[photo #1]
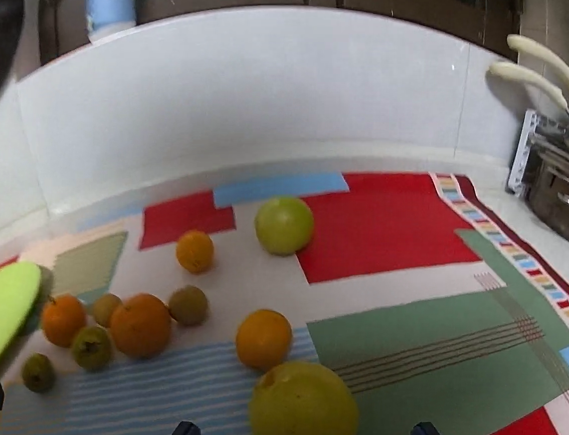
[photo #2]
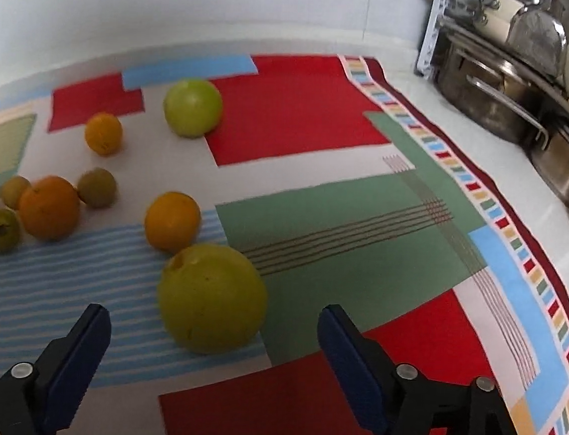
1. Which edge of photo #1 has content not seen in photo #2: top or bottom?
Top
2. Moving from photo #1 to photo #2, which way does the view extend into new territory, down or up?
Down
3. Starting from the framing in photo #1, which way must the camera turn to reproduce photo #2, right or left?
Right
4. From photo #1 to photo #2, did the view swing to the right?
Yes
